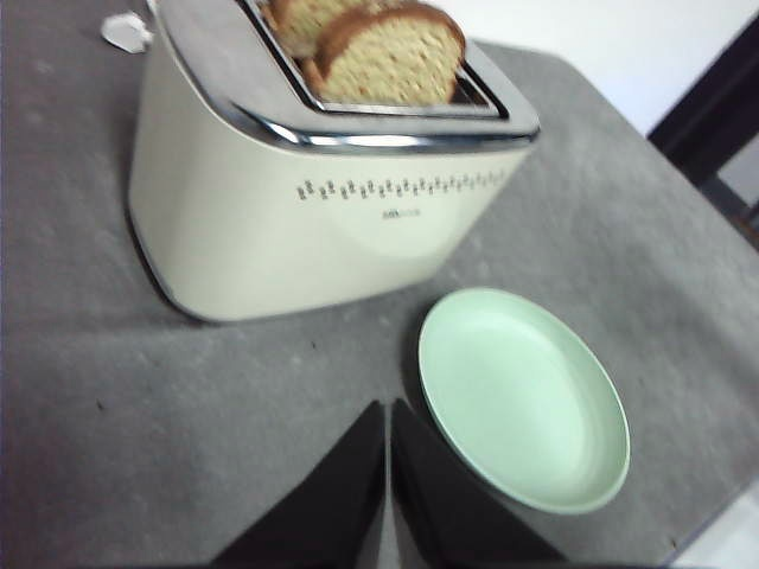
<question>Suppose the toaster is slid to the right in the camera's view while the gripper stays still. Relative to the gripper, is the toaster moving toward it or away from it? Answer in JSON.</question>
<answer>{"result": "toward it"}</answer>
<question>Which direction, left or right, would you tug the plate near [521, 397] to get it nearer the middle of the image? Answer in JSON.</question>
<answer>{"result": "left"}</answer>
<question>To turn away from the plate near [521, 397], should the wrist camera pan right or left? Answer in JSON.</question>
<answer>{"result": "left"}</answer>
